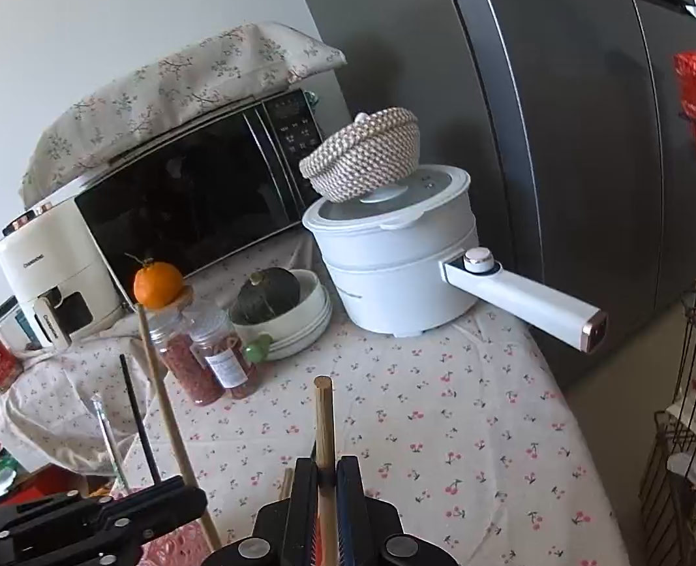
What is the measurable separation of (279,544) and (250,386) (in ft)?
1.621

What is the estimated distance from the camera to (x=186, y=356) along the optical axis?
51.6cm

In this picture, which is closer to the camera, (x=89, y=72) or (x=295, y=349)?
(x=295, y=349)

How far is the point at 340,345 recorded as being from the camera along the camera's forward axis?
581 mm

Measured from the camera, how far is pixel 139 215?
25.01 inches

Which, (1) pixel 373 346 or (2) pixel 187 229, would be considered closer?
(1) pixel 373 346

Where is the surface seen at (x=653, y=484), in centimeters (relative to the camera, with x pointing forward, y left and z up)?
(38.0, -42.8, -24.3)

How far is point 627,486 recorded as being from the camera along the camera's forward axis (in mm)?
495

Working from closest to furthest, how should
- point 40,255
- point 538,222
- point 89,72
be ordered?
1. point 538,222
2. point 40,255
3. point 89,72

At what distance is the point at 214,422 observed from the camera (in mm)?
511

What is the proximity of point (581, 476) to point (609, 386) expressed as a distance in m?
0.521

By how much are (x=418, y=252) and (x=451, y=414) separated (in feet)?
0.624

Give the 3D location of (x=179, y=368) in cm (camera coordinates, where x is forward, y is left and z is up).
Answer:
(51.8, 23.6, -11.3)

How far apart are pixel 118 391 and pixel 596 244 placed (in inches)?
37.31

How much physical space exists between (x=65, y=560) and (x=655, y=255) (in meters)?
0.999

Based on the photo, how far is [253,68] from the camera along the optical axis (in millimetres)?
599

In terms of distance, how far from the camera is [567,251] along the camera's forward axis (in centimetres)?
57.7

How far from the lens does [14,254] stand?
600mm

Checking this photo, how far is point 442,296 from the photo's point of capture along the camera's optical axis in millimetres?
507

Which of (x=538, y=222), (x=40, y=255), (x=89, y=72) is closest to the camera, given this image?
(x=538, y=222)

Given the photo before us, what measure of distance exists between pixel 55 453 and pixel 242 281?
58.2cm

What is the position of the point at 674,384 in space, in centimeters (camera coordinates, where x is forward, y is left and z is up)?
(62.9, -70.0, -16.8)

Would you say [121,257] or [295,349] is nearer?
[295,349]
